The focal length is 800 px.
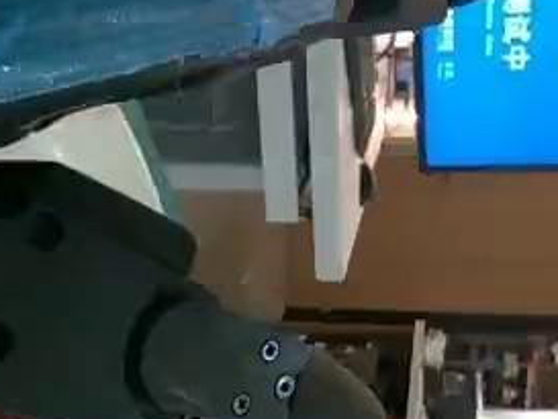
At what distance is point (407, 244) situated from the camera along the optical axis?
12.052ft

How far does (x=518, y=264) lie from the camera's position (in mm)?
3488

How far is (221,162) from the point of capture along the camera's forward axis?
5.351 feet

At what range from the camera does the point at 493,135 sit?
4.813ft

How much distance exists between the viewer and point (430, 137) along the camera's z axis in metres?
1.501

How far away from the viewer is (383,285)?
3598mm

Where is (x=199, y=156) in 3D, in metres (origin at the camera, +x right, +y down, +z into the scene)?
(-0.158, -0.107, 1.656)

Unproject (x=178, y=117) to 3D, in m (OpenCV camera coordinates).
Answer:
(-0.199, -0.186, 1.661)

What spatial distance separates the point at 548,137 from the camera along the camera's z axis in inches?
56.83

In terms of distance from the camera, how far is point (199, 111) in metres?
1.635

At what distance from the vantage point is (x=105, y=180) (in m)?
0.416
